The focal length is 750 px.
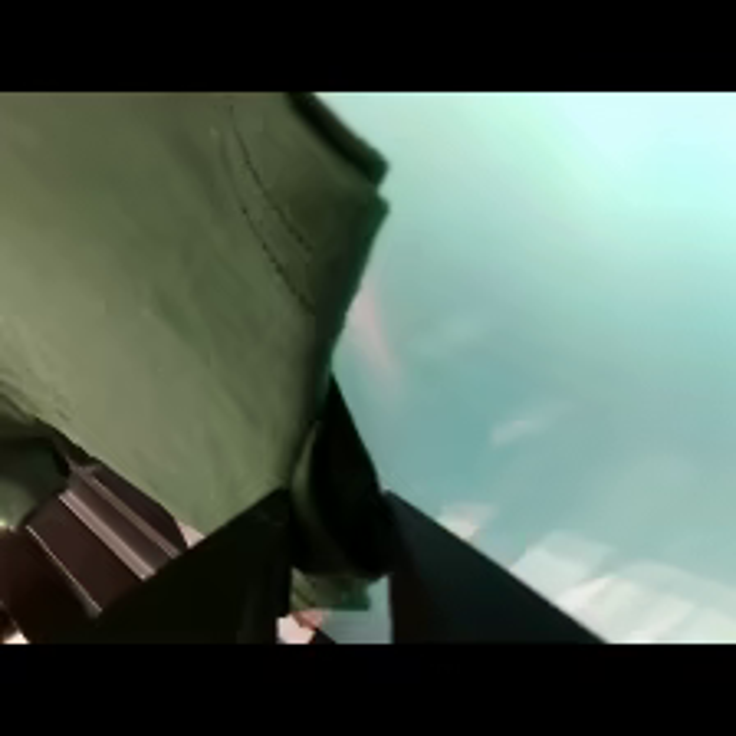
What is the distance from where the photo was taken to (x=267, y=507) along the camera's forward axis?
0.495 feet

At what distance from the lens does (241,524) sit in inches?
5.53

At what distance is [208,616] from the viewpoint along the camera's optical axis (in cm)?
10.5

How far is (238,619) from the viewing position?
0.112 metres

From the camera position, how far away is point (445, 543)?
5.30 inches

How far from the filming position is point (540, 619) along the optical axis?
10.6 centimetres

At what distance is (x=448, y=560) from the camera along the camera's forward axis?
12.7 centimetres

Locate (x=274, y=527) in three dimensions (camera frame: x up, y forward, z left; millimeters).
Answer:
(-22, 142, 9)

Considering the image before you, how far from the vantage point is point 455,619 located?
0.108 meters

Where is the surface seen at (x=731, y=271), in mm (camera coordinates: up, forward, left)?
(18, 98, -53)

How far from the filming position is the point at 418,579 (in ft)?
0.409
